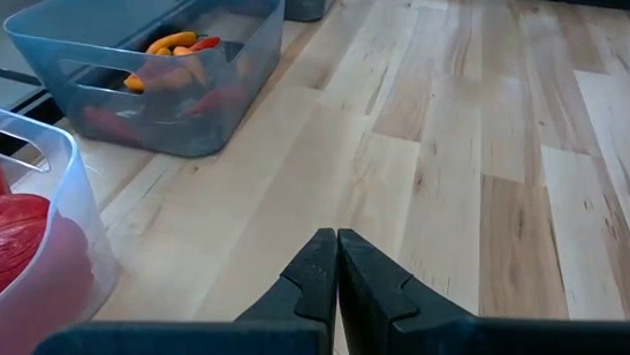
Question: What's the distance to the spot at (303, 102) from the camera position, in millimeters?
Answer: 318 millimeters

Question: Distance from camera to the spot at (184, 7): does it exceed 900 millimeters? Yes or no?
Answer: no

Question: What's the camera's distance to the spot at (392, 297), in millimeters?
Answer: 65 millimeters

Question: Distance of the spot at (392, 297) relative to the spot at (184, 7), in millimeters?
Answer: 425 millimeters

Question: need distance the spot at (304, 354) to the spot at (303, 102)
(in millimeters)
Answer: 295 millimeters

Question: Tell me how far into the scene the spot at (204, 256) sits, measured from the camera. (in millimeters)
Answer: 206 millimeters

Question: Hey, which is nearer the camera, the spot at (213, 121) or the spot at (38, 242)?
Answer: the spot at (38, 242)

